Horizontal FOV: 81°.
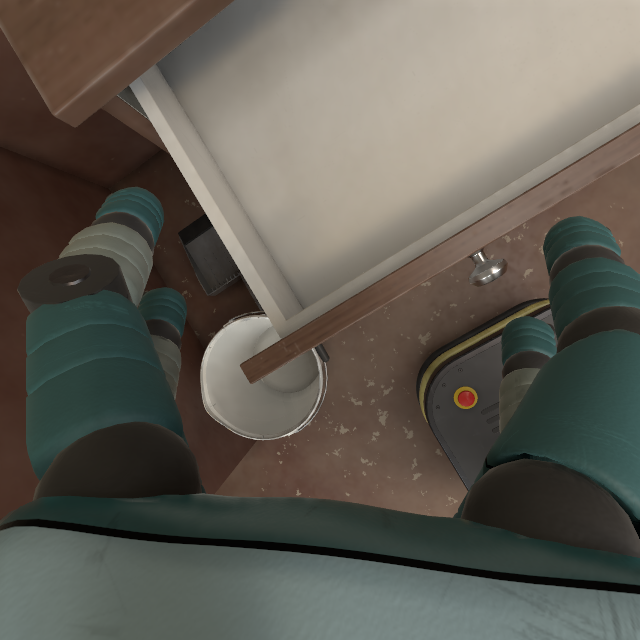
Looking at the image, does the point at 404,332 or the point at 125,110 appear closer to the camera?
the point at 125,110

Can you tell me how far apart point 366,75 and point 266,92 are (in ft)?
0.339

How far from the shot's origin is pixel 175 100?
0.391 metres

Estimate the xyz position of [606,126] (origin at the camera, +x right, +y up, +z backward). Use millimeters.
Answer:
(203, 137, -265)

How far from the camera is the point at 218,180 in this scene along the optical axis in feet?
1.207

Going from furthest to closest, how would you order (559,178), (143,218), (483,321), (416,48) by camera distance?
(483,321), (416,48), (559,178), (143,218)

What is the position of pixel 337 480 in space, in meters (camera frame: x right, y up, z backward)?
(0.051, -0.467, -1.086)

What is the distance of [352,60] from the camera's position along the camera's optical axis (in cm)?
37.4

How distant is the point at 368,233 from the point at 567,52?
242 millimetres

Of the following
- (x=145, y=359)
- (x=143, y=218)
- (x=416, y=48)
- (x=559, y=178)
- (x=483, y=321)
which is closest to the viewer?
(x=145, y=359)

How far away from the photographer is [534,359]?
0.373 feet

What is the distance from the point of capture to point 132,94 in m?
0.360

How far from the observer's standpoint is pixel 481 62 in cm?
35.7

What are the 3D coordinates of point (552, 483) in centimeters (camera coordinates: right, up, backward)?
(2.7, -1.9, -4.3)

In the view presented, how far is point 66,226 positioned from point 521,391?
100.6 centimetres

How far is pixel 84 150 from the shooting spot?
934 millimetres

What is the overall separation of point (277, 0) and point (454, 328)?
2.705 ft

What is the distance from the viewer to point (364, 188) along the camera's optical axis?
381 millimetres

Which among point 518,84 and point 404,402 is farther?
point 404,402

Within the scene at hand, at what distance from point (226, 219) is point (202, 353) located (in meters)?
0.843

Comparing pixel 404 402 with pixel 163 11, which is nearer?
pixel 163 11

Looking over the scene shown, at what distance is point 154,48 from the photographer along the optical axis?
0.261 meters

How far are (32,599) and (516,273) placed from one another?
1.096m
